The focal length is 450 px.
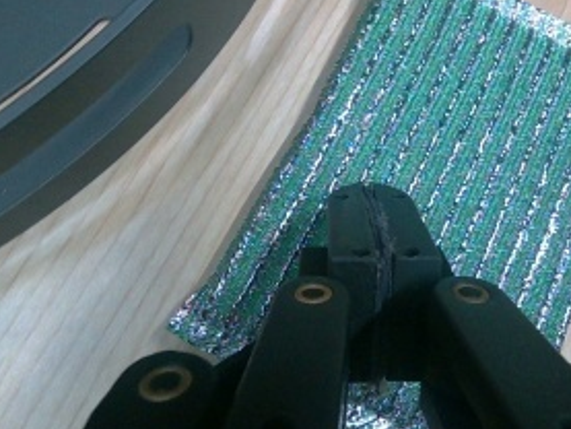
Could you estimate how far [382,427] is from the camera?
9.6cm

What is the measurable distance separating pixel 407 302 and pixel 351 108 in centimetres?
7.1

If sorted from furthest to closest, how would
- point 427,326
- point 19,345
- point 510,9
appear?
point 510,9 > point 19,345 > point 427,326

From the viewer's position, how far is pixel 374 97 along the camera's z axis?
133mm

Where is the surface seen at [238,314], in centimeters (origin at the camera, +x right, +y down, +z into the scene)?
(-1.2, 2.6, 12.1)

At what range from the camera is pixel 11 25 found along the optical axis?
0.135m

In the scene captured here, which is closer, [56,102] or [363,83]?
[56,102]

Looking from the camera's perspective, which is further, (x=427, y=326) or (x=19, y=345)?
(x=19, y=345)

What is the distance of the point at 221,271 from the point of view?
123 millimetres

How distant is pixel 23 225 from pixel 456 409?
4.41 inches

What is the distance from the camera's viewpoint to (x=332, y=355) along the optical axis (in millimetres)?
60

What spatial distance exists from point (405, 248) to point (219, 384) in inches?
1.54

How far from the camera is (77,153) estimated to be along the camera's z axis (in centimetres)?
11.6

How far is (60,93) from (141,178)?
3.9 cm

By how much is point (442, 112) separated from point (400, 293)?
75mm

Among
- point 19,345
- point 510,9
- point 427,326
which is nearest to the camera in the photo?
point 427,326

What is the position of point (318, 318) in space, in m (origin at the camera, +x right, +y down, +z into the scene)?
(0.005, 0.016, 0.068)

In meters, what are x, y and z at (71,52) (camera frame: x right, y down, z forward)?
(-0.061, -0.047, 0.134)

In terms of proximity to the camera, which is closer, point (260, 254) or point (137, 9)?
point (137, 9)

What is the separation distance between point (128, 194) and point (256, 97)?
1.80 inches

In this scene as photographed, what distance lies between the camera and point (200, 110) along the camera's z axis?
132 mm

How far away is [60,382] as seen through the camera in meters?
0.117

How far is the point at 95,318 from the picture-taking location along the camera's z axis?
0.120 m
